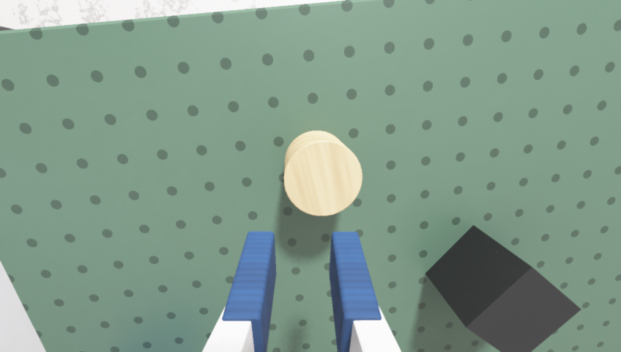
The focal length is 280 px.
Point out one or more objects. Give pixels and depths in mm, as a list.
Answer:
- cylinder (321, 174): 137 mm
- block (499, 294): 154 mm

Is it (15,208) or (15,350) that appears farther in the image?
(15,350)

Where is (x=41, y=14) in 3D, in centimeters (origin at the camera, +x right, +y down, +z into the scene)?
(-69.6, -41.8, 71.4)

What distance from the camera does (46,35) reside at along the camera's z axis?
14.3 cm

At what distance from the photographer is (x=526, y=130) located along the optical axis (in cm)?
17.9

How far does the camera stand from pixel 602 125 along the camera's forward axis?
182 millimetres

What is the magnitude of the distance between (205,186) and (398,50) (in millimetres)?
141

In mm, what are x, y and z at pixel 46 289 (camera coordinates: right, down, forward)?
(-177, 76, 185)

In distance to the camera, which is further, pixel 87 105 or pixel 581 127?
pixel 581 127

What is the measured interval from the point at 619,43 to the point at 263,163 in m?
0.228

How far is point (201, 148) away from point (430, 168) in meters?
0.146

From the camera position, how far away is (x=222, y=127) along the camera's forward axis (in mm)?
163

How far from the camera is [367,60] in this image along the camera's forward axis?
15.9cm

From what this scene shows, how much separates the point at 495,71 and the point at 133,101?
212 millimetres

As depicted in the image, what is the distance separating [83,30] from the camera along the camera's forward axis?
0.143m

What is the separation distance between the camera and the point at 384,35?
0.510 ft

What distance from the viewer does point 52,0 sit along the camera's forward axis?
70.7cm

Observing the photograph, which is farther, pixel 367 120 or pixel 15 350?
pixel 15 350
